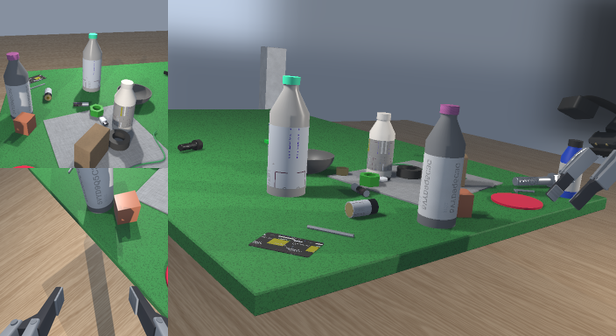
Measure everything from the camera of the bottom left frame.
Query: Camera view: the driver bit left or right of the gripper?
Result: It's left for the driver bit.
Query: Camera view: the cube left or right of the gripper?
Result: It's right for the cube.
